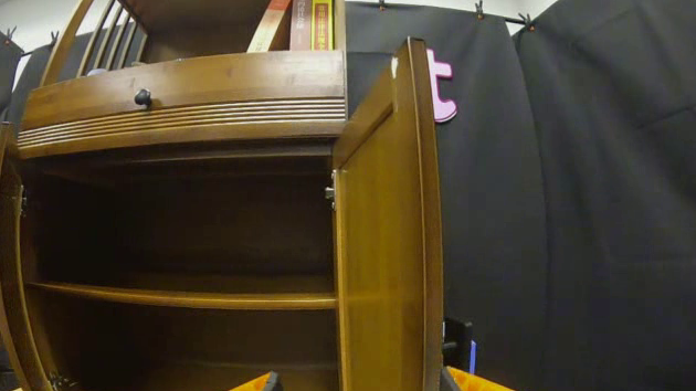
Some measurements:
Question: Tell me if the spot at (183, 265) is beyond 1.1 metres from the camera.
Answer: No

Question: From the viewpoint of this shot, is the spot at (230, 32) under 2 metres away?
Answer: Yes

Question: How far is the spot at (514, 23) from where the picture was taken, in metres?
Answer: 1.247 metres.

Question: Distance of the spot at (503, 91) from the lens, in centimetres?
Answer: Looks like 112.0 centimetres.

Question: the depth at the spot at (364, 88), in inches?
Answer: I'd say 43.0 inches.

